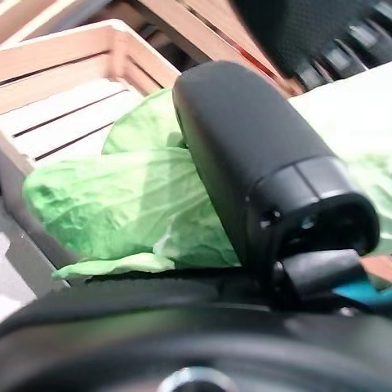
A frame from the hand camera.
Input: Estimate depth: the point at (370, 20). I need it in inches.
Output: From the look of it, the point at (370, 20) is 6.2 inches from the camera.
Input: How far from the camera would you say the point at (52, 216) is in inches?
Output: From the lens, the point at (52, 216) is about 3.8 inches away.
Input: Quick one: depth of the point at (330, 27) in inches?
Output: Relative to the camera, the point at (330, 27) sits at a depth of 6.3 inches.
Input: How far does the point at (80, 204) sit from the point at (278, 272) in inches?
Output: The distance of the point at (278, 272) from the point at (80, 204) is about 3.0 inches.
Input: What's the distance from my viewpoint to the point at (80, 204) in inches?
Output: The distance between the camera and the point at (80, 204) comes out to 3.7 inches.
